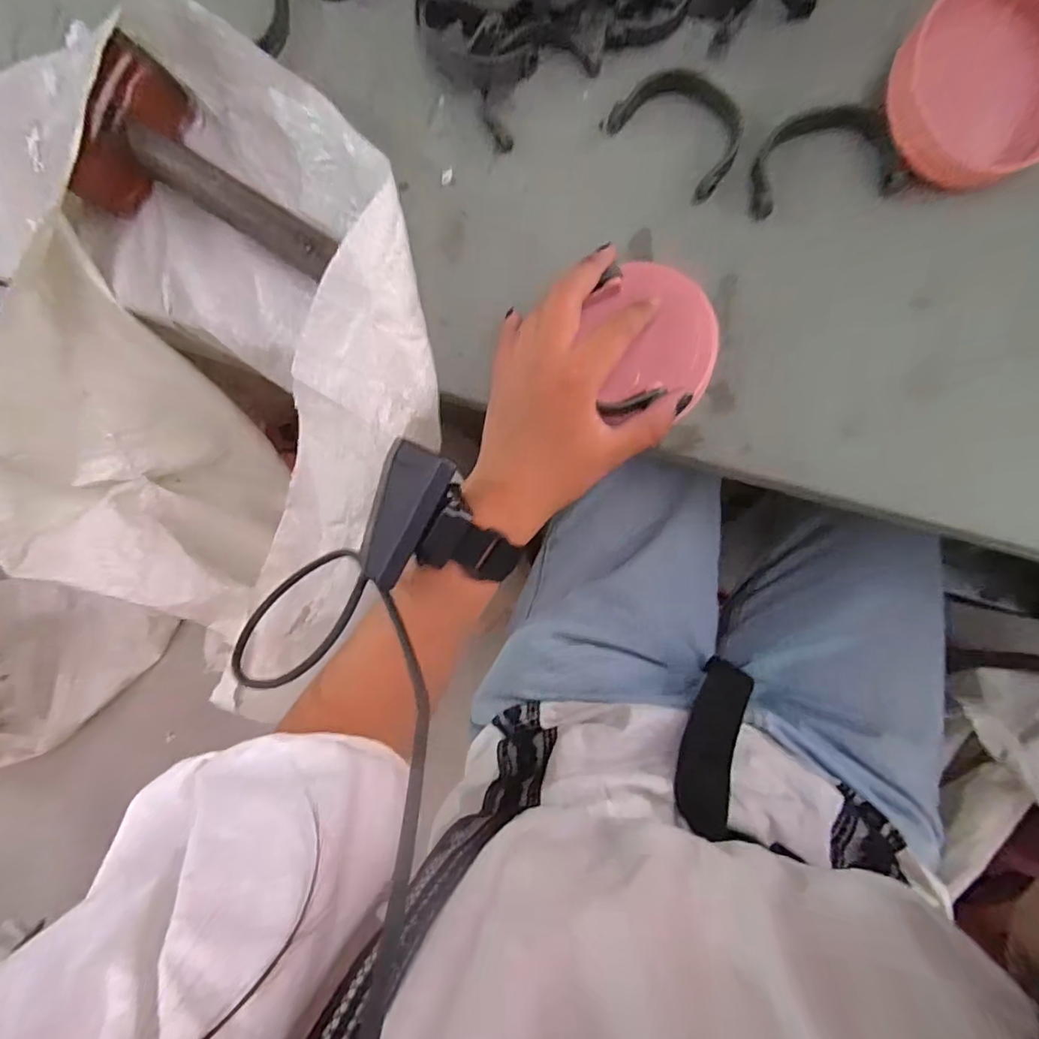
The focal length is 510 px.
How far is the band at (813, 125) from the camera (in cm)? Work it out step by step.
Edge pixels: (750, 203), (909, 173)
Physical size ~ 9.2 cm
Size in pixels = sqrt((909 - 750)**2 + (203 - 173)**2) = 162 px
Distance from the camera = focal length * physical size / size in pixels = 510 * 9.2 / 162 = 29.0 cm
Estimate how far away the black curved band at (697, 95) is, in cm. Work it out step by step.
Edge pixels: (633, 88), (732, 165)
Physical size ~ 7.5 cm
Size in pixels = sqrt((732 - 633)**2 + (165 - 88)**2) = 125 px
Distance from the camera = focal length * physical size / size in pixels = 510 * 7.5 / 125 = 30.6 cm
